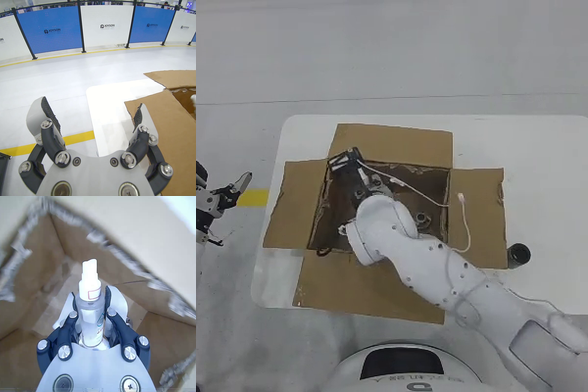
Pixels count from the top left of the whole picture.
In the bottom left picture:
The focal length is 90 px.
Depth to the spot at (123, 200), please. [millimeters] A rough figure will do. ~94 millimeters
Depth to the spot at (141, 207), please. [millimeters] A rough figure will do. ~97 millimeters
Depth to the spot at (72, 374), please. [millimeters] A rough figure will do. ~65 millimeters
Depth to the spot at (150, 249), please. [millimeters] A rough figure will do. ~102 millimeters
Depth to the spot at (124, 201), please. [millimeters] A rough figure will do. ~94 millimeters
